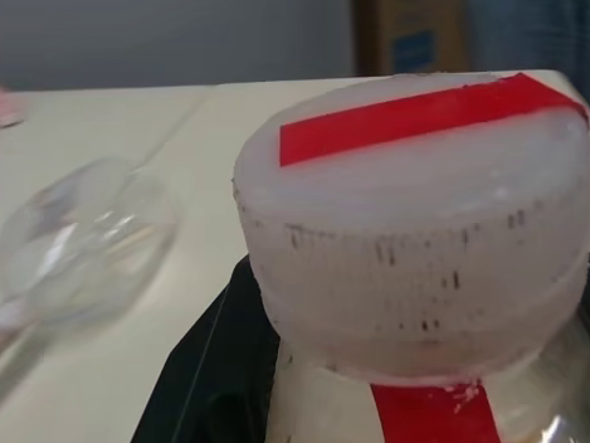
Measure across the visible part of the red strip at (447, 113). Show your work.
Real span ~ 3.8 cm
Opposite edges: (279, 136), (570, 97)
Span in pixels = sqrt((570 - 279)**2 + (136 - 97)**2) = 294 px
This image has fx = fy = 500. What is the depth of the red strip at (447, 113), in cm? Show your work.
Distance from the camera = focal length * real span / span in pixels = 500 * 3.8 / 294 = 6.5 cm
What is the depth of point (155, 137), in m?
0.497
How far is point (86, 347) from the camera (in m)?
0.262
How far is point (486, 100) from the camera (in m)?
0.063
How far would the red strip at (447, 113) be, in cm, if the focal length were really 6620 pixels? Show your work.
Distance from the camera = focal length * real span / span in pixels = 6620 * 3.8 / 294 = 85.6 cm
